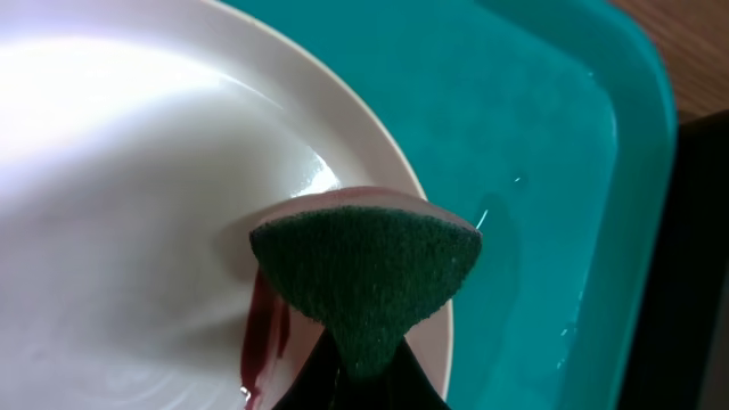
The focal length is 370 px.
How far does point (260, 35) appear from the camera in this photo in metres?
0.096

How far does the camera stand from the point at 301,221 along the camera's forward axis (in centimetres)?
7.2

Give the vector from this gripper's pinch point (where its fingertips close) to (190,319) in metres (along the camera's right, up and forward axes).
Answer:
(-0.050, 0.001, 0.014)

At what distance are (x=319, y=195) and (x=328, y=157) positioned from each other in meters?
0.012

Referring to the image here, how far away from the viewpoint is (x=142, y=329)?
0.105m

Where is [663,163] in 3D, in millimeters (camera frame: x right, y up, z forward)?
(122, 16, 148)

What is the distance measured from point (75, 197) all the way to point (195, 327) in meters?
0.049

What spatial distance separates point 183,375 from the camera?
108 millimetres

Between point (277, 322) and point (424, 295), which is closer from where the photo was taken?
point (424, 295)

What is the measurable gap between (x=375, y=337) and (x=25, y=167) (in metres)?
0.101

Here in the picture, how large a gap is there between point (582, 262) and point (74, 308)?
0.182 metres

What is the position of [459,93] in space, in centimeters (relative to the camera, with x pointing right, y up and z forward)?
(3.7, 4.1, 13.9)

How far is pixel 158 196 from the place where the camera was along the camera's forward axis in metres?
0.106

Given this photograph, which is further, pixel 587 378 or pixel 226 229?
pixel 587 378

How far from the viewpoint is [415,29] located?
133 millimetres

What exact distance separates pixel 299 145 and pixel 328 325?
2.38 inches

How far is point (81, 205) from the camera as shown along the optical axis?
0.100 metres

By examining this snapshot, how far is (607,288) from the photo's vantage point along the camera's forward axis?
0.496ft

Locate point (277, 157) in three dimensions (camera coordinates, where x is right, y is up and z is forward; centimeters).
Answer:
(-2.6, 1.4, 11.3)

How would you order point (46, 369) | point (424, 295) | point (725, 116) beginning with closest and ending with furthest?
point (424, 295), point (46, 369), point (725, 116)

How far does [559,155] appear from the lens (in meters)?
0.153

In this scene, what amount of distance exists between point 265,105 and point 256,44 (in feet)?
0.059

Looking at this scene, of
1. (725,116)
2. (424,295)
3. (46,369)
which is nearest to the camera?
(424,295)

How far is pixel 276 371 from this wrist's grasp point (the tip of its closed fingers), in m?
0.038

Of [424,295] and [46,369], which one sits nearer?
[424,295]

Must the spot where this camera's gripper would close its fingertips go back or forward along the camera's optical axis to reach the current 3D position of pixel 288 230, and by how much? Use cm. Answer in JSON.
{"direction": "back", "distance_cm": 2.2}

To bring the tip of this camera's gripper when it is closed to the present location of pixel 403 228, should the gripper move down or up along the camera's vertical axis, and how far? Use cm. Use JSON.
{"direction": "up", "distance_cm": 3.0}
